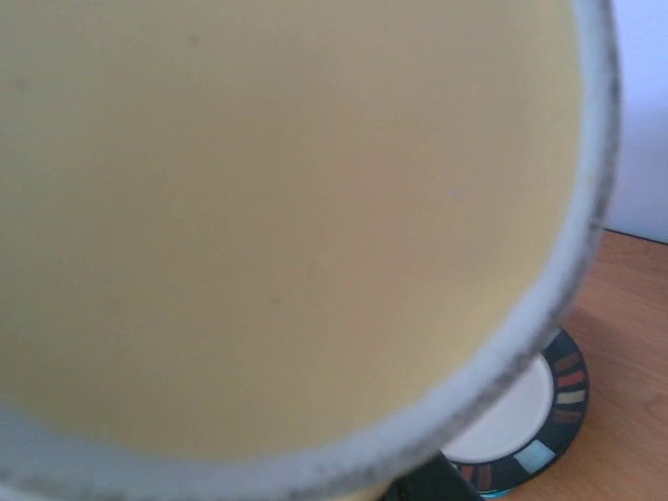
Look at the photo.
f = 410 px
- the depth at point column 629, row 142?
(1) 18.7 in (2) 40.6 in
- (1)
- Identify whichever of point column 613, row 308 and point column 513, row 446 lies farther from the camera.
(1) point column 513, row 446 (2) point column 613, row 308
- (2)
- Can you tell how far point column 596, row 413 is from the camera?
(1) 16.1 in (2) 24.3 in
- (1)
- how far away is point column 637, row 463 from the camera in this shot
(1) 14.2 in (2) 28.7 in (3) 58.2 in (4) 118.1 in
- (1)
